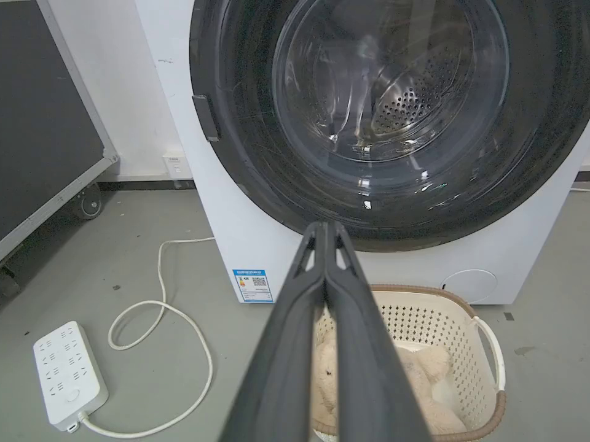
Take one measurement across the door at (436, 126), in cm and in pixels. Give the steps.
True size ≈ 48.3 cm
Edges: (202, 126), (585, 126)
Size in pixels = 585 − 202 = 383 px
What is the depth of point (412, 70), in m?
0.412
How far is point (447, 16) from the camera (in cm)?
36.1
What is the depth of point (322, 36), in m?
0.385
